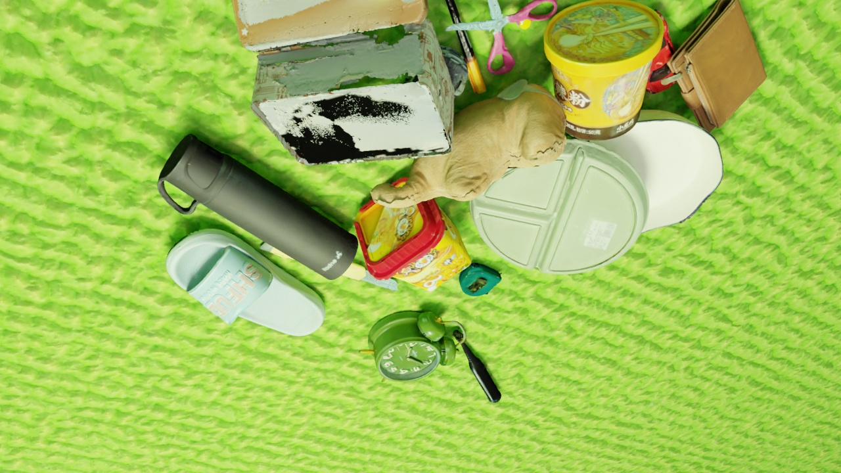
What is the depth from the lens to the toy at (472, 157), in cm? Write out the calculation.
Edges: (373, 201), (562, 107)
Real size across the line of sight ≈ 23.6 cm
Size in pixels = √((562 − 373)² + (201 − 107)²) = 211 px
Focal length ≈ 600 px
Depth = focal length × real size / size in pixels = 600 × 23.6 / 211 = 67.1 cm
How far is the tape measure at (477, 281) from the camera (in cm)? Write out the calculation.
Edges: (458, 279), (501, 279)
Real size across the line of sight ≈ 6.3 cm
Size in pixels = 501 − 458 = 43 px
Depth = focal length × real size / size in pixels = 600 × 6.3 / 43 = 87.9 cm
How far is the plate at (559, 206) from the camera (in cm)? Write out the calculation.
Edges: (490, 248), (634, 169)
Real size across the line of sight ≈ 21.4 cm
Size in pixels = √((634 − 490)² + (248 − 169)²) = 164 px
Depth = focal length × real size / size in pixels = 600 × 21.4 / 164 = 78.3 cm
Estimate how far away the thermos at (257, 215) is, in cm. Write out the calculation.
Edges: (165, 162), (347, 269)
Real size across the line of sight ≈ 25.7 cm
Size in pixels = √((347 − 165)² + (269 − 162)²) = 211 px
Depth = focal length × real size / size in pixels = 600 × 25.7 / 211 = 73.1 cm
